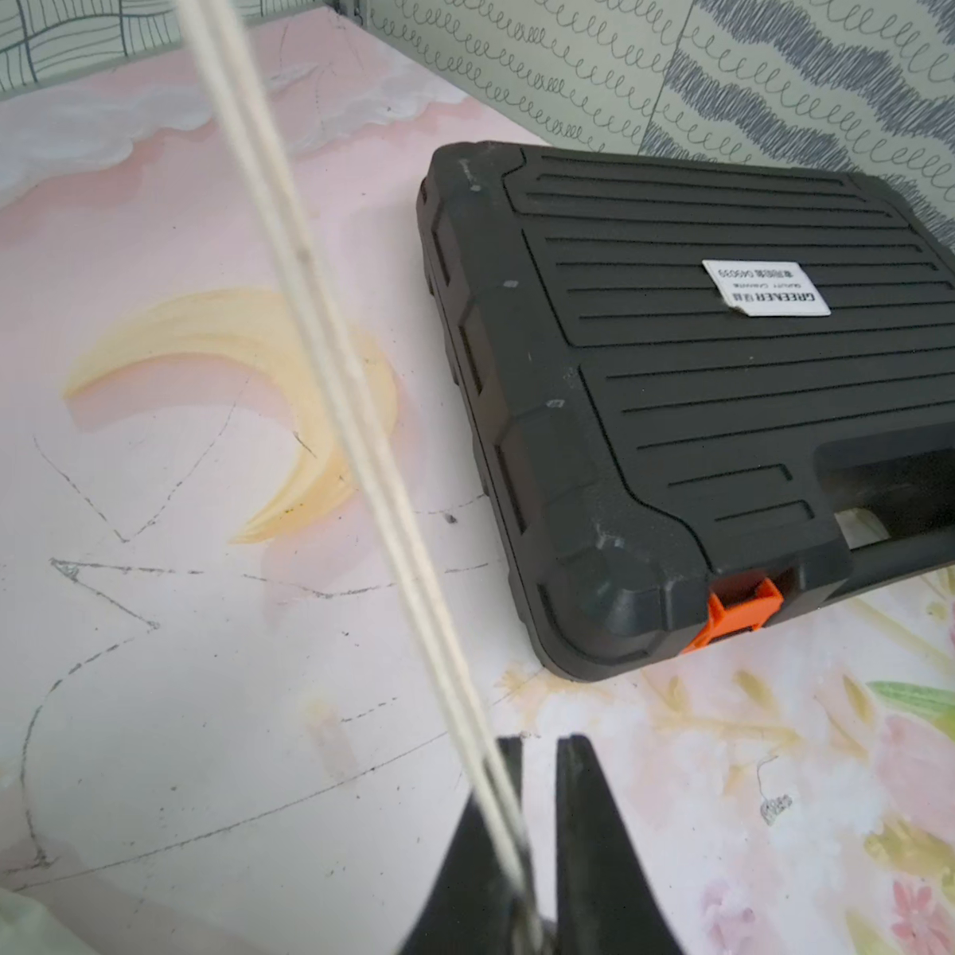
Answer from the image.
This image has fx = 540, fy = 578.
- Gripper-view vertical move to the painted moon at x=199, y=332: up
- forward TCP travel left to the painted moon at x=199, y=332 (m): 0.223
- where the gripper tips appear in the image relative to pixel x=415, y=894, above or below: above
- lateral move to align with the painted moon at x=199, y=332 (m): left 0.182
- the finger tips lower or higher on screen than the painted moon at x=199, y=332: lower
